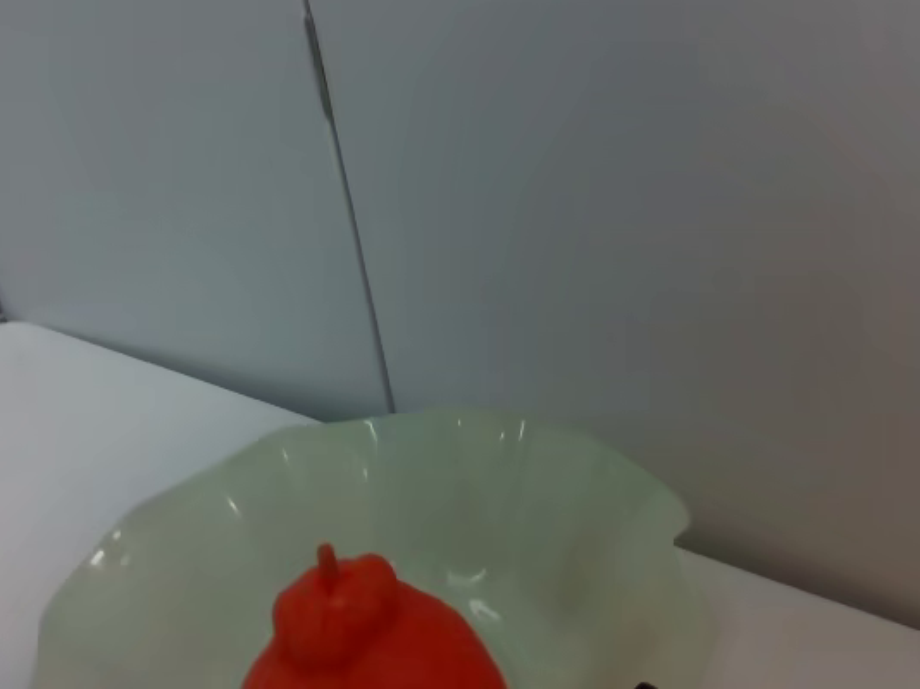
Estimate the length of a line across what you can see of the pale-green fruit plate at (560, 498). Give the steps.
Physical size: about 21.5 cm
Edge pixels: (95, 549), (672, 549)
Size in the image = 672 - 95 = 577 px
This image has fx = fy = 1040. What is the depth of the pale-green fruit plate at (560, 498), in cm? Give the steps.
Distance = focal length * physical size / size in the image = 1040 * 21.5 / 577 = 38.8 cm
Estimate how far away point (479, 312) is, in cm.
46.6
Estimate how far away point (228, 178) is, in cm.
55.2
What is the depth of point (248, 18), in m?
0.49
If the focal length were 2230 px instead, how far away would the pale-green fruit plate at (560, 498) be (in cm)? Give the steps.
Distance = focal length * physical size / size in the image = 2230 * 21.5 / 577 = 83.1 cm
